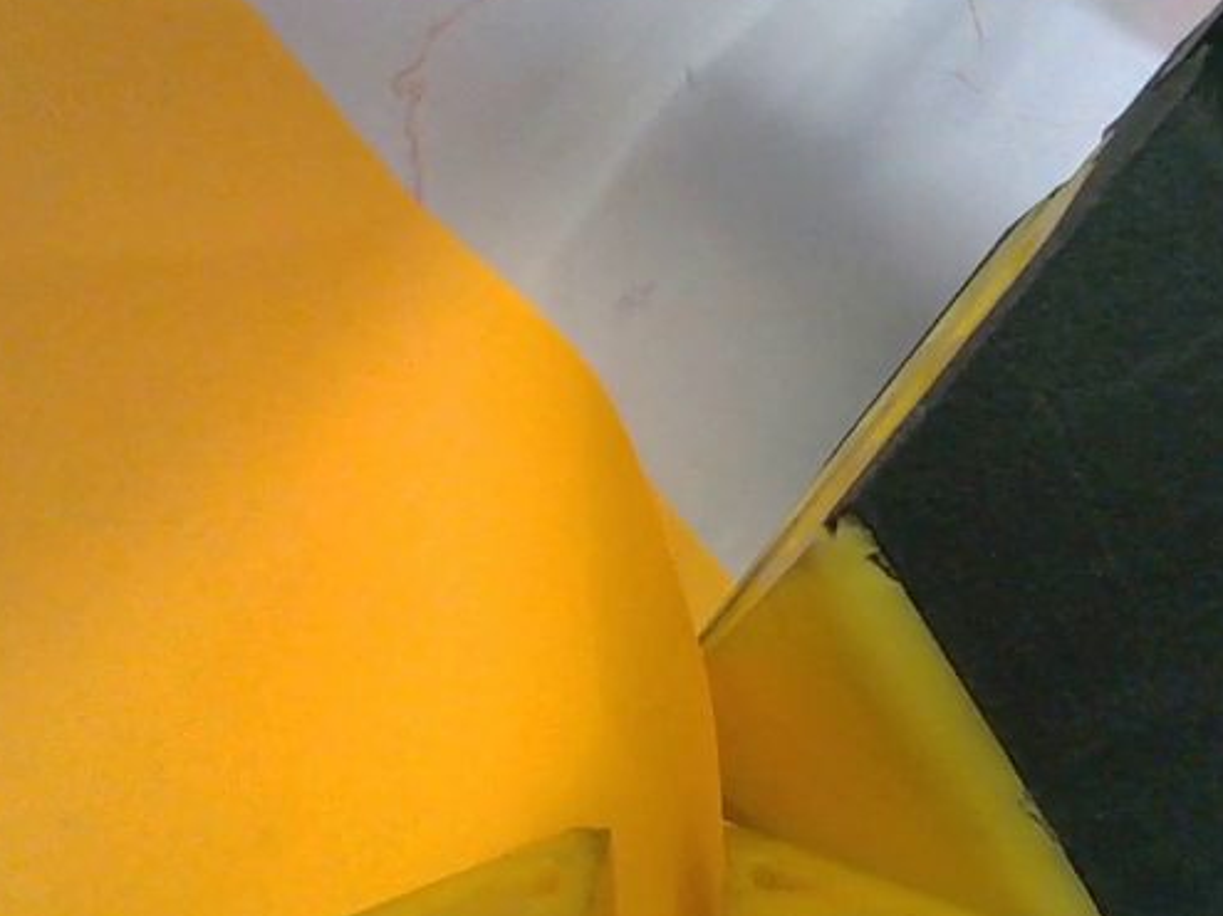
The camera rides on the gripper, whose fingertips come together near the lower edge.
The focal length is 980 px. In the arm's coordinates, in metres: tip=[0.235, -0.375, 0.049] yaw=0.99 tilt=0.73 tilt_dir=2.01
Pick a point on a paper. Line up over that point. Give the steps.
Paper: at (219, 543)
Spot straight below the gripper: (554, 834)
Offset right in the picture ~ -0.040 m
Offset up in the picture ~ 0.035 m
Picture right, in the arm's axes = (cos(yaw), sin(yaw)) = (cos(0.99), sin(0.99)) = (0.549, 0.836)
Picture up, in the arm's axes = (-sin(yaw), cos(yaw)) = (-0.836, 0.549)
Move = offset right * picture right + offset up * picture up = -0.040 * (0.549, 0.836) + 0.035 * (-0.836, 0.549) = (-0.051, -0.014) m
Target = tip + move = (0.235, -0.375) + (-0.051, -0.014) = (0.184, -0.389) m
Length of the move = sqrt((-0.051)**2 + (-0.014)**2) = 0.053 m
Lined up before moving (within 0.02 m)? 0.053 >= 0.02, so no
